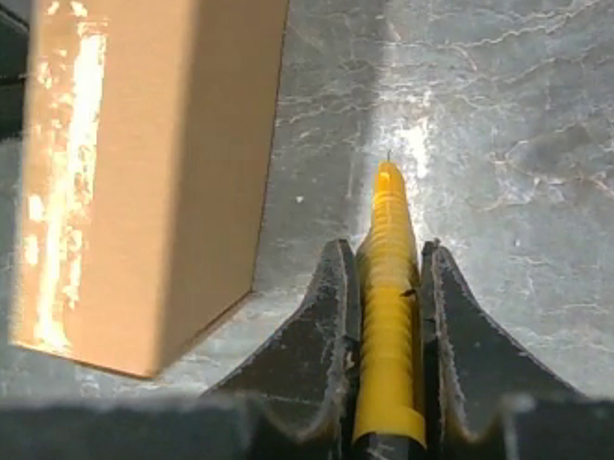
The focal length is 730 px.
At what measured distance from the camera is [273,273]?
1.059 ft

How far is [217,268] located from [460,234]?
0.094 metres

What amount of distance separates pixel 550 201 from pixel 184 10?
0.147 metres

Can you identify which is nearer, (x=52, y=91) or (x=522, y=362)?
(x=522, y=362)

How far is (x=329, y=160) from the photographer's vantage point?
0.303 metres

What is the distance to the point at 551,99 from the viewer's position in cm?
25.9

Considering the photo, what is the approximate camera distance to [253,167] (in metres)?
0.296

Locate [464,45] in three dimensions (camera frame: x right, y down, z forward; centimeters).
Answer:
(6.1, -7.1, 27.0)

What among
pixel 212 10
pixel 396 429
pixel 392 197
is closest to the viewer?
pixel 396 429

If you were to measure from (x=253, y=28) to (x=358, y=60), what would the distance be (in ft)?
0.156

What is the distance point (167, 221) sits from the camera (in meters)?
0.233

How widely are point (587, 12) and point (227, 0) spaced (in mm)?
128

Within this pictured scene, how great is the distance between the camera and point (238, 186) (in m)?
0.283

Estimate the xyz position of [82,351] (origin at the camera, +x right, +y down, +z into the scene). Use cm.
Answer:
(-7.2, 3.9, 25.1)

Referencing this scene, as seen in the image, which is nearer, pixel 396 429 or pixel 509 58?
pixel 396 429

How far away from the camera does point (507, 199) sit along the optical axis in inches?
10.72

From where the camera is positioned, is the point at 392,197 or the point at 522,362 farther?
the point at 392,197

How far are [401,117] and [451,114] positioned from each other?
21mm

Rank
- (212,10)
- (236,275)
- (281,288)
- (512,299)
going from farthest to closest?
(281,288)
(236,275)
(512,299)
(212,10)

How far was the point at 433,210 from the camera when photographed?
28.6cm

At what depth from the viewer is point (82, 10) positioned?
0.228 m

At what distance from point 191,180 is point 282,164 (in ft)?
0.254

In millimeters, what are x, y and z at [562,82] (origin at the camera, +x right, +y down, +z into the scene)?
(95, -54, 256)
